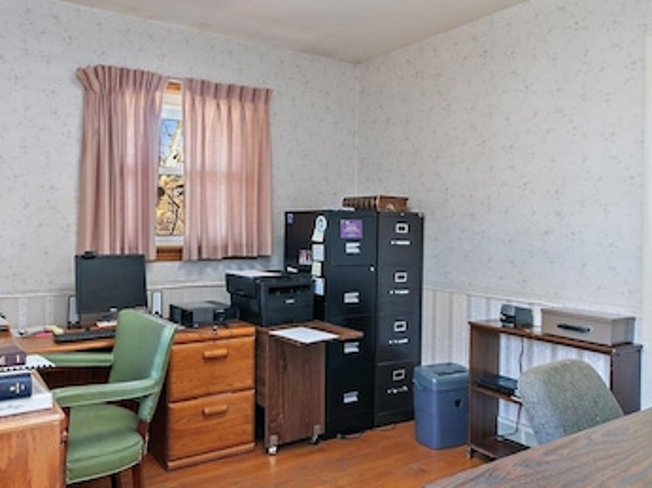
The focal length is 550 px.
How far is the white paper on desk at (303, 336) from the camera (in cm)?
300.4
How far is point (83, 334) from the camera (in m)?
2.83
